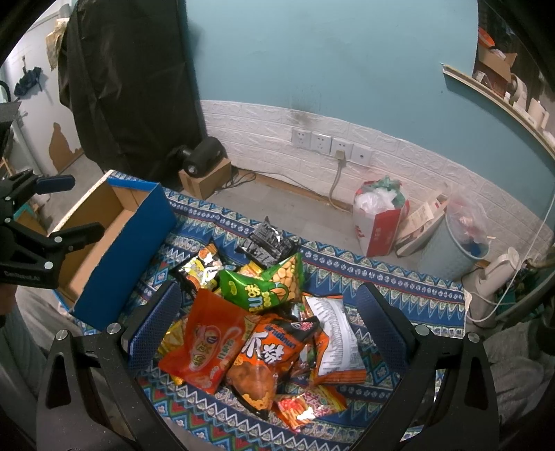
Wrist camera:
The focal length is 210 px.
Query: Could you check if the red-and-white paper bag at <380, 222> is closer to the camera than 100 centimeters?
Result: Yes.
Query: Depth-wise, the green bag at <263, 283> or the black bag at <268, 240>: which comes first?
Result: The green bag is nearer.
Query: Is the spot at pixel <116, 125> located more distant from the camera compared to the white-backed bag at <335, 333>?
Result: Yes.
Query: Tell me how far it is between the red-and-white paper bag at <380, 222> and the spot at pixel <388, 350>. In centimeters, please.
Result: Estimated: 65.7 centimeters.
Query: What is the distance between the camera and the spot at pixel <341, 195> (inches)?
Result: It's 36.9 inches away.
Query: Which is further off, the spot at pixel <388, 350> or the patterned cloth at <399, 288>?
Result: The patterned cloth at <399, 288> is more distant.
